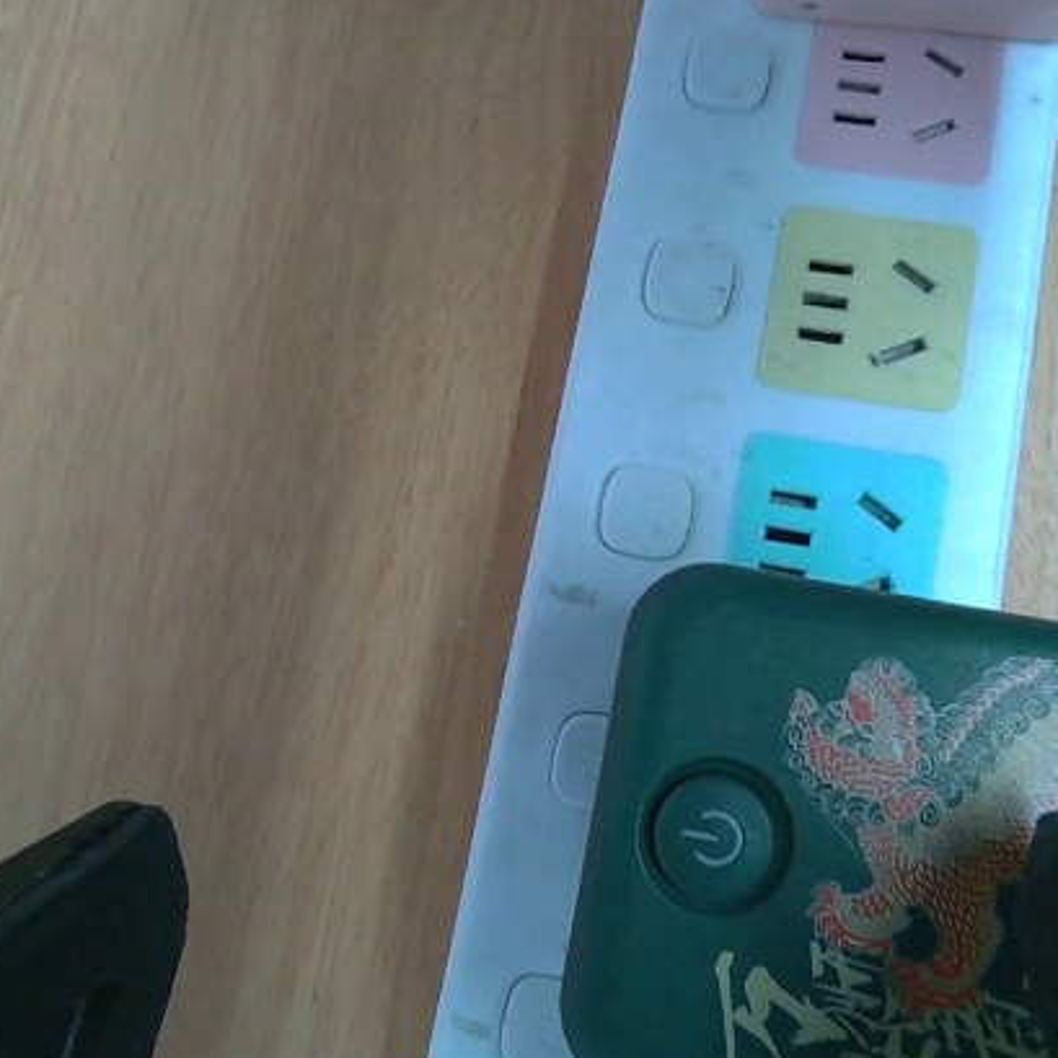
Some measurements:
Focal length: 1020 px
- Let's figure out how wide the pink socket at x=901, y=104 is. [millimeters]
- 33 millimeters
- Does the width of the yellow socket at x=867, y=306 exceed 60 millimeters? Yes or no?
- No
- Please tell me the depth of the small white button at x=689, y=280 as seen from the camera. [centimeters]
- 17.8 centimeters
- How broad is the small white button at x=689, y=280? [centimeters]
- 1.6 centimeters
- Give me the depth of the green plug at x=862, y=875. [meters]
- 0.102 meters
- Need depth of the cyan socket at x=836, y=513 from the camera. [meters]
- 0.167 meters
